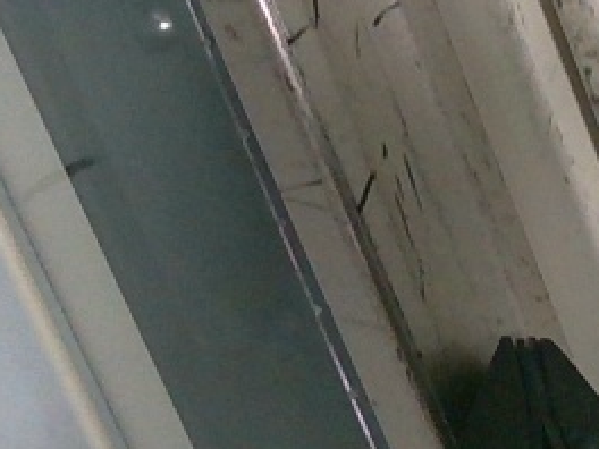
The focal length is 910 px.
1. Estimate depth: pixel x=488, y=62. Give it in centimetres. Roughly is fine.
10 centimetres
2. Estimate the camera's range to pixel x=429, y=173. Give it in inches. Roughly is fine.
4 inches
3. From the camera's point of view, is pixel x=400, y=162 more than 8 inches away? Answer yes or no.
no
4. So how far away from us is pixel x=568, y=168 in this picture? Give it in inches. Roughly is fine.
4 inches
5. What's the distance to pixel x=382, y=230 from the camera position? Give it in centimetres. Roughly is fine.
9 centimetres
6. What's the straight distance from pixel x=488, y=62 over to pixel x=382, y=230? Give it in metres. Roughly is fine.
0.02 metres
